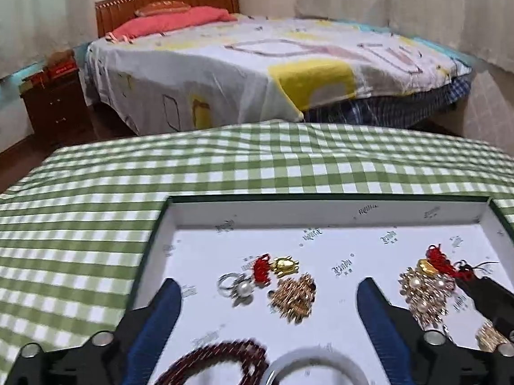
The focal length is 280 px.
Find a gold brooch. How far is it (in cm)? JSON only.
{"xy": [293, 299], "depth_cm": 19.0}
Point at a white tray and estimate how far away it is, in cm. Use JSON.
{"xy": [343, 240], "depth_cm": 23.5}
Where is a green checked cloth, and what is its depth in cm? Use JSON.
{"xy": [43, 265], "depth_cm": 20.7}
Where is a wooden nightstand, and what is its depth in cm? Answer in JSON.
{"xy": [58, 113], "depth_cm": 141.3}
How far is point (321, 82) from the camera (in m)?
0.479
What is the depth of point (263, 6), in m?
1.989
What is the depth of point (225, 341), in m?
0.169
